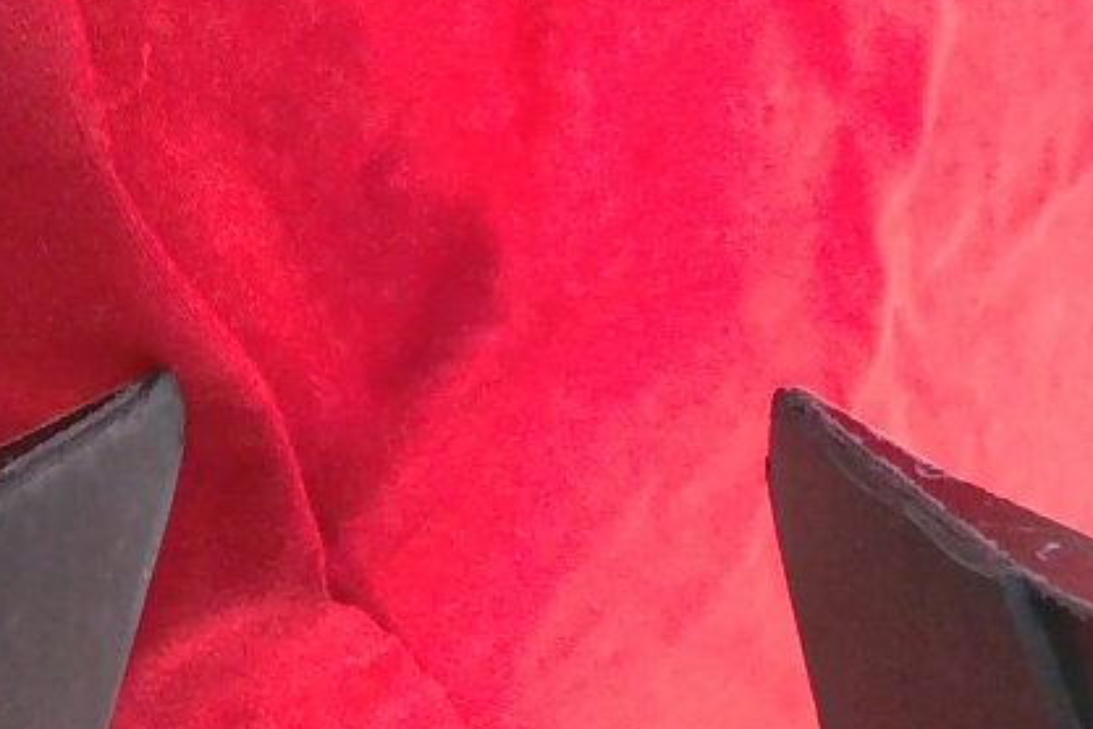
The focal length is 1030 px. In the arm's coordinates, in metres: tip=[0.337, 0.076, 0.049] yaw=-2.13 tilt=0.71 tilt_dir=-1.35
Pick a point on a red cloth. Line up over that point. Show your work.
Red cloth: at (494, 61)
Spot straight below the gripper: (372, 318)
Error right in the picture: about 0.023 m
Error up in the picture: about 0.043 m
Picture right, in the arm's axes = (cos(yaw), sin(yaw)) = (cos(-2.13), sin(-2.13)) = (-0.531, -0.848)
Picture up, in the arm's axes = (-sin(yaw), cos(yaw)) = (0.848, -0.531)
Move = error right * picture right + error up * picture up = 0.023 * (-0.531, -0.848) + 0.043 * (0.848, -0.531) = (0.024, -0.042) m
New position = tip + move = (0.337, 0.076) + (0.024, -0.042) = (0.361, 0.034) m
Length of the move = sqrt(0.024^2 + (-0.042)^2) = 0.048 m
Lined up before moving (within 0.02 m)? 0.048 >= 0.02, so no
